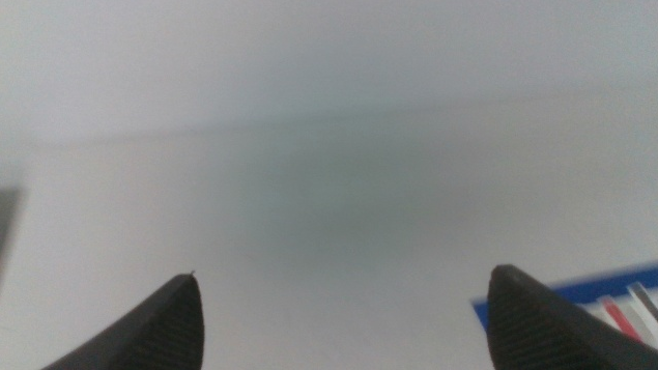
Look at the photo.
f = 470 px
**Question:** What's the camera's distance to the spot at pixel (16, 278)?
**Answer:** around 17.6 inches

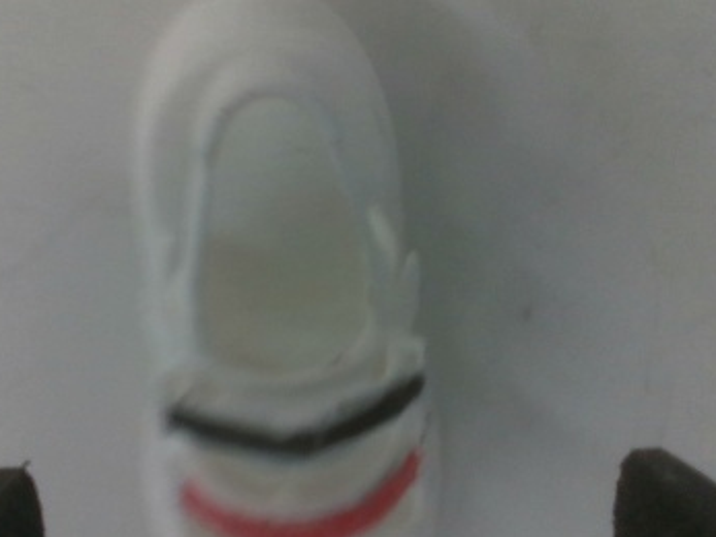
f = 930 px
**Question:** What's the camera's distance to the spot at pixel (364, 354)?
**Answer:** around 6.6 inches

